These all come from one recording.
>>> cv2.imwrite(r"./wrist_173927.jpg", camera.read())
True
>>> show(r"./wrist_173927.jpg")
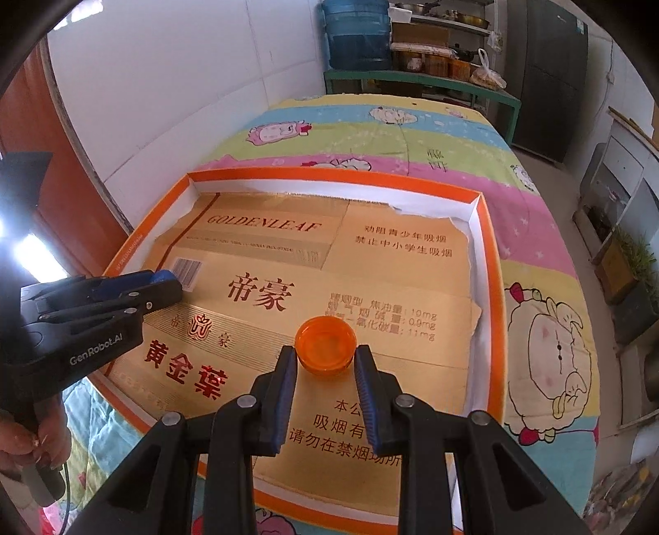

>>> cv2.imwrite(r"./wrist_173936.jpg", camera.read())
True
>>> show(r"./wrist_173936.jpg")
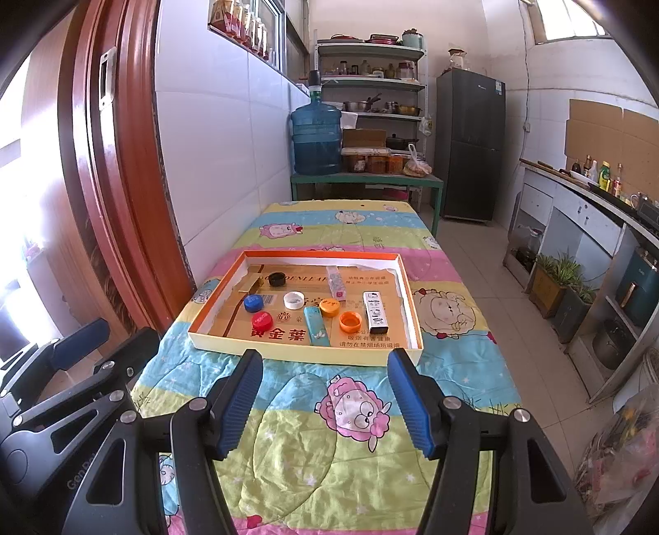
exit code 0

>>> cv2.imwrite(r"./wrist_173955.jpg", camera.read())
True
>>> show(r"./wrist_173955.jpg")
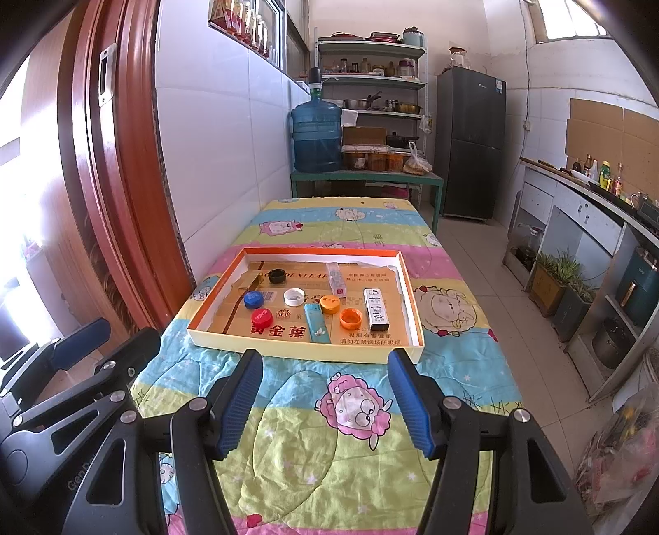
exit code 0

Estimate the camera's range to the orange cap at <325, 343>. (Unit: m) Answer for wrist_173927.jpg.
0.123 metres

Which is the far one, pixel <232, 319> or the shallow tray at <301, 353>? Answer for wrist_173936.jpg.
Pixel <232, 319>

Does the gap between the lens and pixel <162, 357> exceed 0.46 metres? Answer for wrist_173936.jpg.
No

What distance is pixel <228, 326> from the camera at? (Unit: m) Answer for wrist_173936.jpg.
0.349 metres

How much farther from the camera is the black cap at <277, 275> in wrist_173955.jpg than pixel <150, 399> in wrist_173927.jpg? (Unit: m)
0.312 metres

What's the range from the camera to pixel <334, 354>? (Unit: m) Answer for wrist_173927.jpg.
0.121 metres

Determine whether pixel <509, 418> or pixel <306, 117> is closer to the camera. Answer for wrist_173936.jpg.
Pixel <509, 418>

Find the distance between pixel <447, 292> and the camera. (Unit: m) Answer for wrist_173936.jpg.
0.407 metres

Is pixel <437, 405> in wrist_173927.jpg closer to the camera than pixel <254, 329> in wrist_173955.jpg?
Yes

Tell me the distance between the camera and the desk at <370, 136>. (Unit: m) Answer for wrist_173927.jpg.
0.306 metres

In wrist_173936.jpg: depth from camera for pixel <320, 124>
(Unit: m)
1.100 metres

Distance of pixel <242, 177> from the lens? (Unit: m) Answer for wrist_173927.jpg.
0.227 metres

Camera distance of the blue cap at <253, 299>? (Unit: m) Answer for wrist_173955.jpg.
0.366 metres

